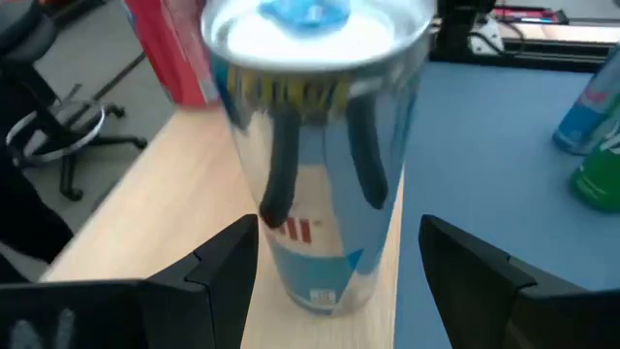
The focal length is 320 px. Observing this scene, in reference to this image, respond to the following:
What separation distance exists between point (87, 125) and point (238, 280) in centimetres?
212.0

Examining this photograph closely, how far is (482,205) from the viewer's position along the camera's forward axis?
363 millimetres

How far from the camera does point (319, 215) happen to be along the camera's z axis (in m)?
0.091

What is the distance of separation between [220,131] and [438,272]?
202 mm

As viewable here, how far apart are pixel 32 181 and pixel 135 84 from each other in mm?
887

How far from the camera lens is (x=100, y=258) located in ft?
0.595

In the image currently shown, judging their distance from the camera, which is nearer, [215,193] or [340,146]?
[340,146]

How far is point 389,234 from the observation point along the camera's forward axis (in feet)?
0.595

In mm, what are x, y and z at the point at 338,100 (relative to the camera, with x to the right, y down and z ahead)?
(5, -16, 64)

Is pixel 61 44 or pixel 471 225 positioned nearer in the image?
pixel 471 225

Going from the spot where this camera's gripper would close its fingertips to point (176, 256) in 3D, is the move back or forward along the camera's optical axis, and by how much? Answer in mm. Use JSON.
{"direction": "forward", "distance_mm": 70}

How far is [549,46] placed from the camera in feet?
1.809

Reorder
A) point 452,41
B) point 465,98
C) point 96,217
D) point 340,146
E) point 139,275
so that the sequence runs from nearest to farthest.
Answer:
1. point 340,146
2. point 139,275
3. point 96,217
4. point 465,98
5. point 452,41

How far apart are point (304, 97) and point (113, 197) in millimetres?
201

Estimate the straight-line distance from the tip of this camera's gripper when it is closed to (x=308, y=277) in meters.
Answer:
0.026

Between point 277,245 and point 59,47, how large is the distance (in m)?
3.408

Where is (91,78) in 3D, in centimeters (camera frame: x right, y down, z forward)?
(-159.2, -71.3, 223.2)

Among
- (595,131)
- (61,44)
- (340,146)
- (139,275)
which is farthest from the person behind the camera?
(61,44)

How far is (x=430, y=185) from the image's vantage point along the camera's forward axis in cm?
38.5

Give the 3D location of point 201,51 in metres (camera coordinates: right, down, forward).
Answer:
(-0.082, -0.091, 0.227)

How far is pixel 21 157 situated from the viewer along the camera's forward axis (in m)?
1.621

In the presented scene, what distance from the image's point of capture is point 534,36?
0.580m

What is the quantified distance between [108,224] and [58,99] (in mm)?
2466

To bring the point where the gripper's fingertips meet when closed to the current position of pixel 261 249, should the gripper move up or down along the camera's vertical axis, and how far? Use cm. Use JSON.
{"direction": "down", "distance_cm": 2.3}

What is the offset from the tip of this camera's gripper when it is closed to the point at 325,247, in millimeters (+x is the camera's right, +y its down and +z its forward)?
(-7, 4, -6)

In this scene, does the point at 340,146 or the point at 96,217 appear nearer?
the point at 340,146

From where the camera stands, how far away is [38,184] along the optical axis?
1583mm
